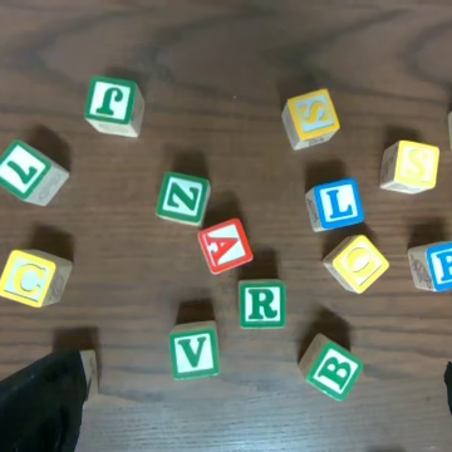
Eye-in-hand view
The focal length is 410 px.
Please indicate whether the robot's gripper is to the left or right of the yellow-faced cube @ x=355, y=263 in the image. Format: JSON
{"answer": "left"}
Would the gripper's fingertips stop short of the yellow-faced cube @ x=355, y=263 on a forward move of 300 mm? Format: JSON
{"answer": false}
